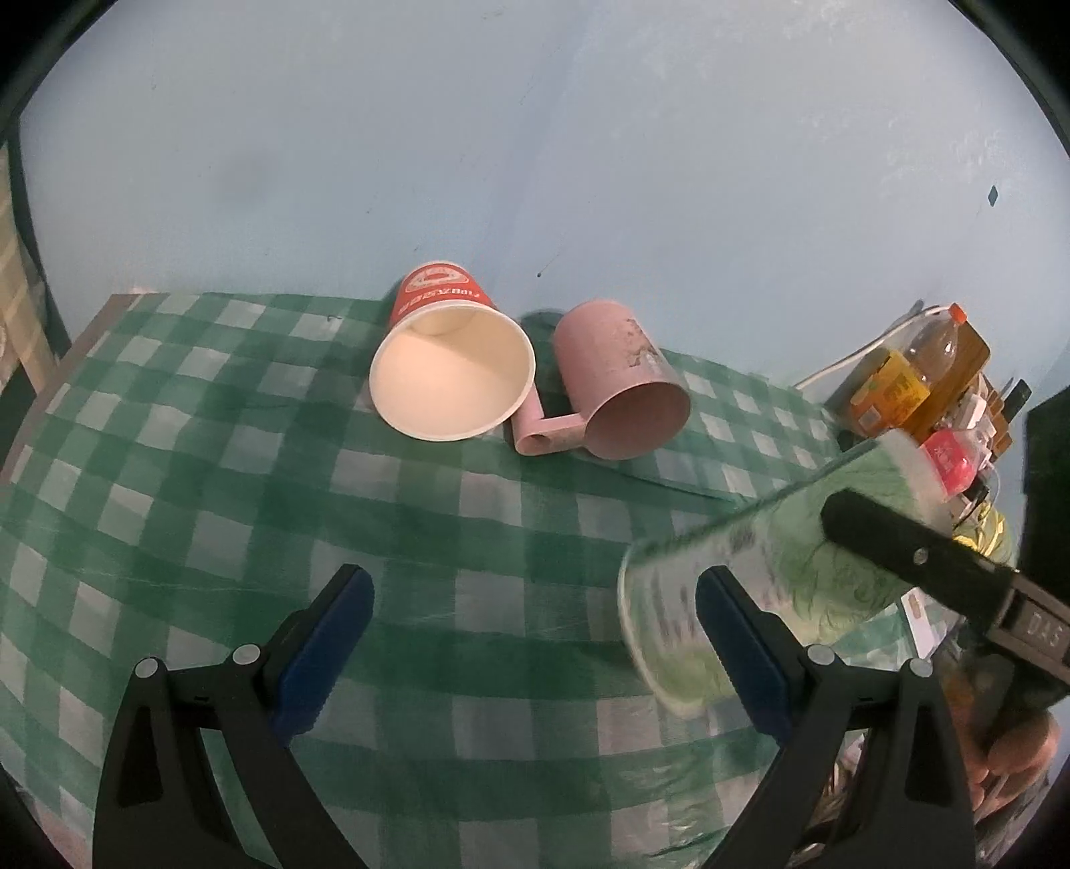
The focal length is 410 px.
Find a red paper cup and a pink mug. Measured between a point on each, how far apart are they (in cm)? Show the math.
Red paper cup: at (451, 366), depth ≈ 26.6 cm
Pink mug: at (644, 402), depth ≈ 28.5 cm
Gap in the image plane ≈ 13.5 cm
Depth gap = 28.5 - 26.6 = 1.9 cm
Straight-line distance = sqrt(gap in the image plane^2 + depth gap^2) = sqrt(13.5^2 + 1.9^2) = 13.6 cm
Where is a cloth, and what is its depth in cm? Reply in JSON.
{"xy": [202, 472], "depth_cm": 17.1}
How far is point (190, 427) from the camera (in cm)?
18.2
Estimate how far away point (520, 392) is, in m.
0.236
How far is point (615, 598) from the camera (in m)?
0.215
